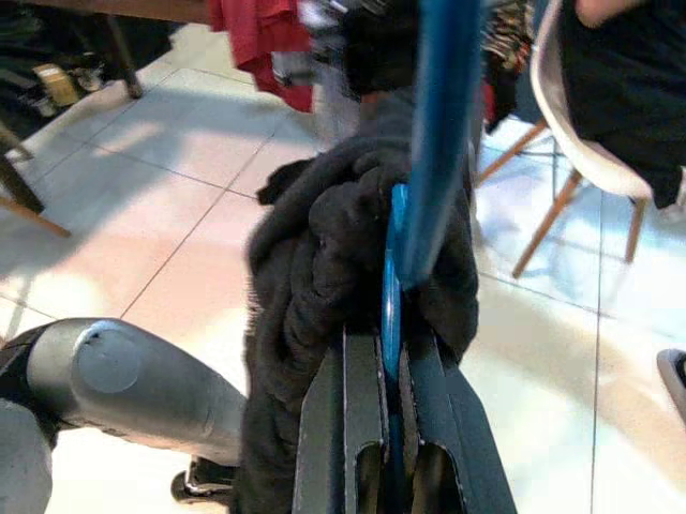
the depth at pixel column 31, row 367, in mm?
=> 306 mm.
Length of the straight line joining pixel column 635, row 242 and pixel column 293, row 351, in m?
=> ~1.341 m
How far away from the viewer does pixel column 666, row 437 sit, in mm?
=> Depth: 868 mm.
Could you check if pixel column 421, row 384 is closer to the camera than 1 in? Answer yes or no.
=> no
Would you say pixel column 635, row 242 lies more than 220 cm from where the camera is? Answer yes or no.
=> no
